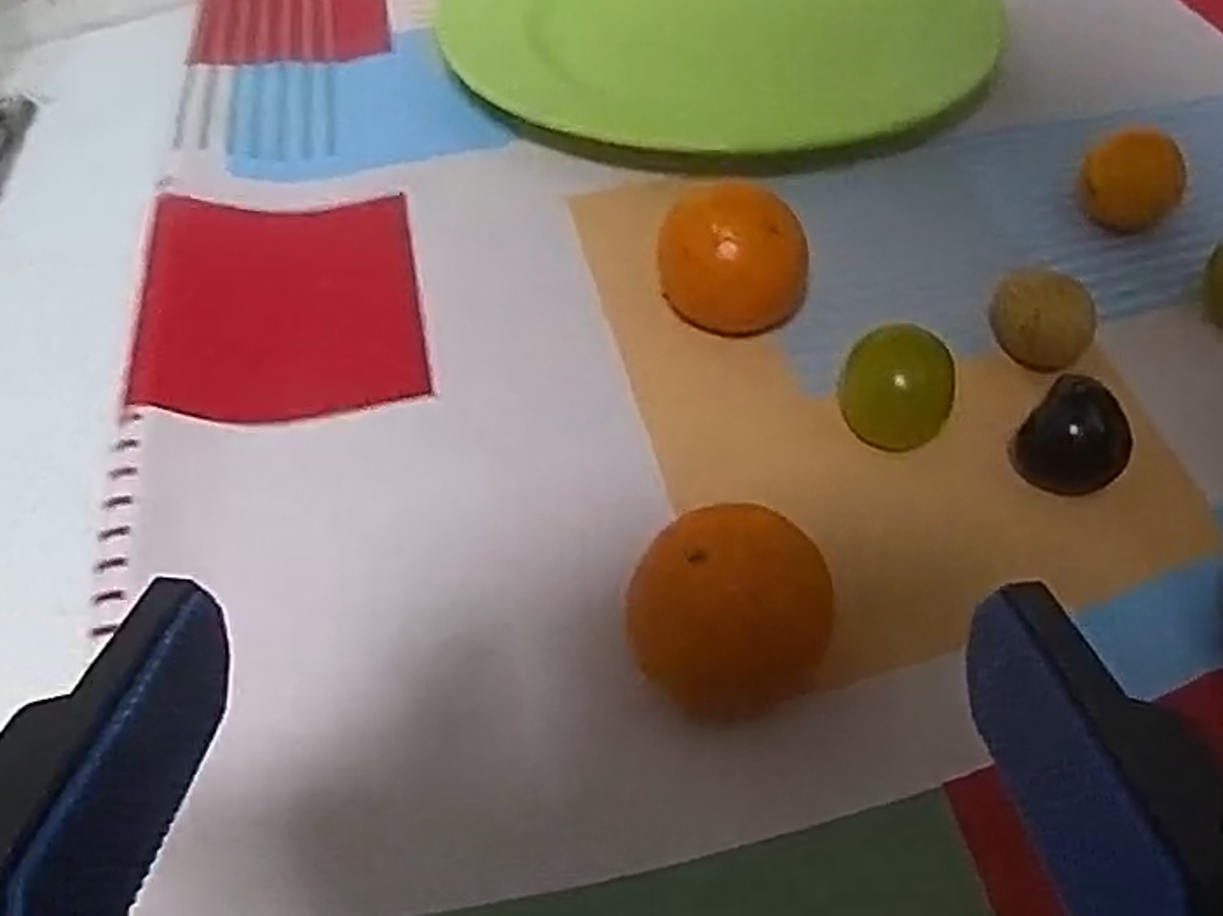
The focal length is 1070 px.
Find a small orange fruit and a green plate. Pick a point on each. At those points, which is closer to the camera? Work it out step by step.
Small orange fruit: at (730, 588), depth ≈ 18.9 cm
Green plate: at (681, 21), depth ≈ 41.5 cm
Depths: 18.9 < 41.5
Closer: small orange fruit
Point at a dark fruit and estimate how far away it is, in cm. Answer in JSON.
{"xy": [1068, 447], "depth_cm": 22.6}
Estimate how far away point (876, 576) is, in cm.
22.5
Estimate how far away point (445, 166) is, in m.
0.356
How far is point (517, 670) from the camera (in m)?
0.214
